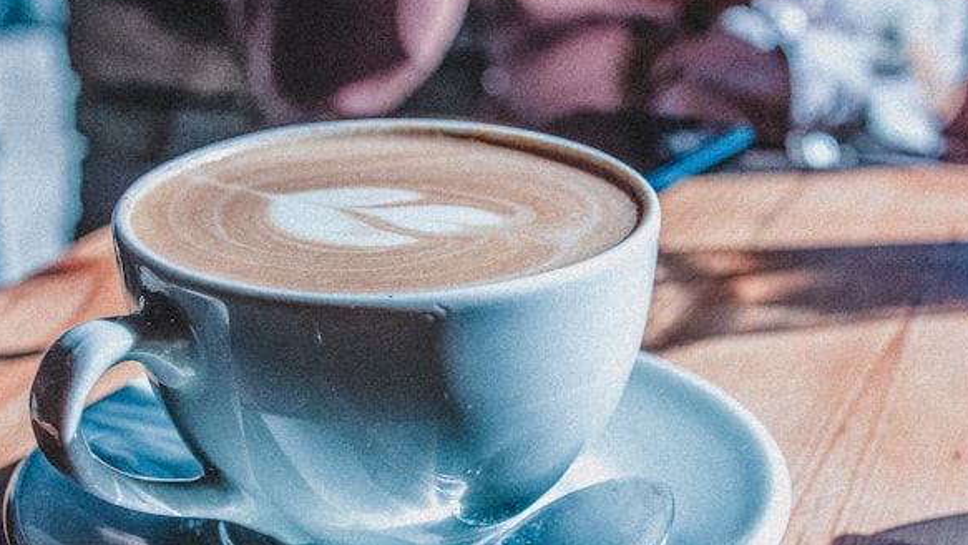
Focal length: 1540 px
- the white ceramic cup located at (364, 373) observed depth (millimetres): 279
